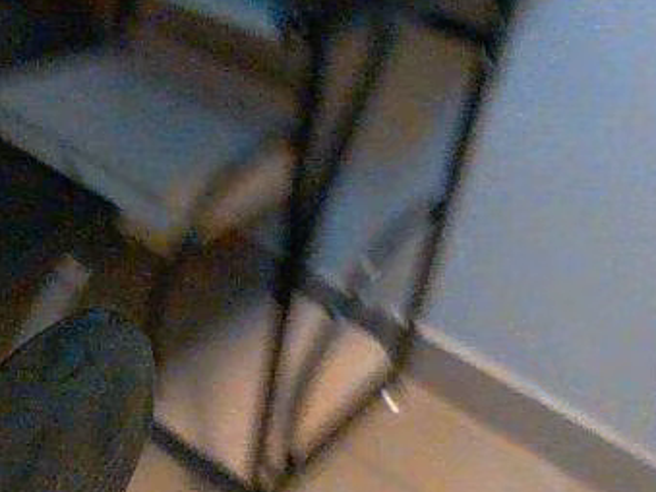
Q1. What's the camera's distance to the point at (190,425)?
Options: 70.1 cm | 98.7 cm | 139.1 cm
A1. 98.7 cm

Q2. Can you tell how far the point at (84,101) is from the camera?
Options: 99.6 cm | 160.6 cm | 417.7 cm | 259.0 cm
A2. 99.6 cm

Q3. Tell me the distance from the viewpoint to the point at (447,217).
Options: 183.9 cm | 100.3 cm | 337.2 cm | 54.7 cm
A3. 100.3 cm

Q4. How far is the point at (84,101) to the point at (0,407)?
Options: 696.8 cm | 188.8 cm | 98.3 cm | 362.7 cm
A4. 98.3 cm

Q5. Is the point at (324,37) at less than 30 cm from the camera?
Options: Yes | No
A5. No

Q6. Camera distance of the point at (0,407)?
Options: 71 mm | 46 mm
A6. 71 mm

